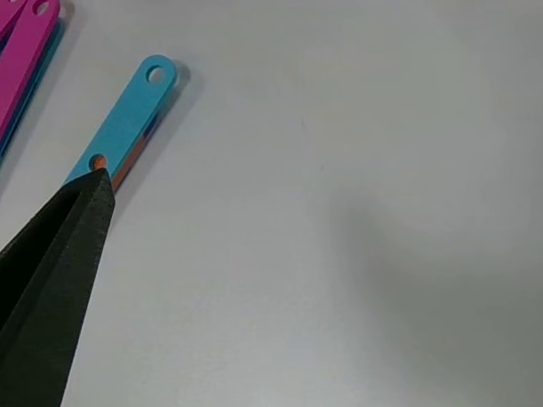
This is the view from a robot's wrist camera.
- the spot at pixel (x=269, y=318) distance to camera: 24.6 cm.
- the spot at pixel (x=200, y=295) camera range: 25.7 cm.
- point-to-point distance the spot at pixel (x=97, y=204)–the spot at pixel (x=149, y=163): 16.2 cm.
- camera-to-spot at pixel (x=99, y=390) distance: 26.0 cm.
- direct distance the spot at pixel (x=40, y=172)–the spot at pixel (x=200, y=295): 10.9 cm.
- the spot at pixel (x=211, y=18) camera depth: 28.9 cm.
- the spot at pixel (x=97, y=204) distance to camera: 12.0 cm.
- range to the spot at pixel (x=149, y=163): 27.9 cm.
